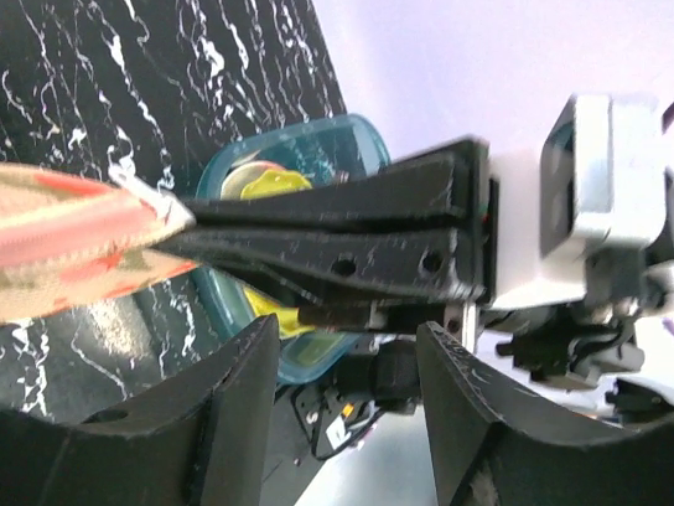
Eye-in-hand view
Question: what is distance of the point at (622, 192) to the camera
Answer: 12.4 cm

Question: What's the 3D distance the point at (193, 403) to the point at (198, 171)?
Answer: 47.5 cm

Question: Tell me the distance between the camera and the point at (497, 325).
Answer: 24.1 cm

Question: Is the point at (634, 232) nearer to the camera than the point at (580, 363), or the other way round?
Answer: the point at (634, 232)

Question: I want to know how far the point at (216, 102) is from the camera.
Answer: 55.9 cm

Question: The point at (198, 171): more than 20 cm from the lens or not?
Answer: yes

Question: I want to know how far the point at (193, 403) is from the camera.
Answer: 7.9 cm

